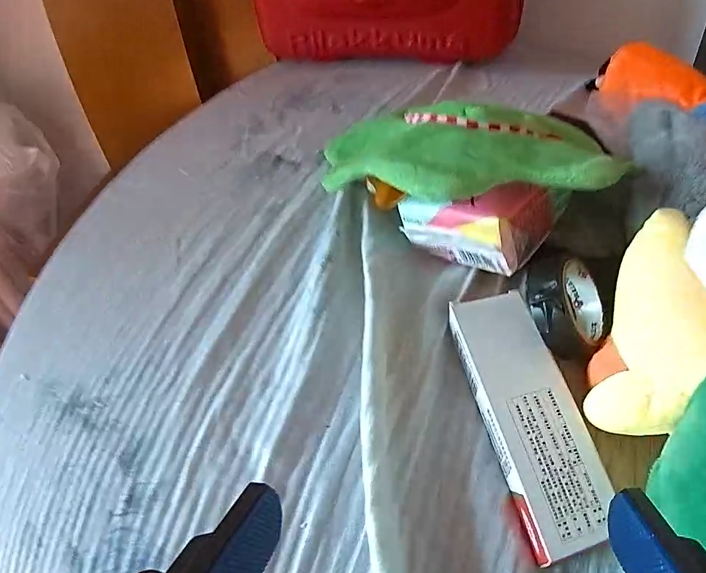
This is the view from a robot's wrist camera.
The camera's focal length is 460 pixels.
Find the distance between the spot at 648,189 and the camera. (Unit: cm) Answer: 20.3 cm.
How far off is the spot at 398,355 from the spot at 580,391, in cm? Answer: 9.0 cm.
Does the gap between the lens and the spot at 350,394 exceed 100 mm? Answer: Yes.
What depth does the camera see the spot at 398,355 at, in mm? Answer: 220 mm.
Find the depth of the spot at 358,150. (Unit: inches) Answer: 9.5 in.
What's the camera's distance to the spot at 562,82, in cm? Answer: 41.7 cm.
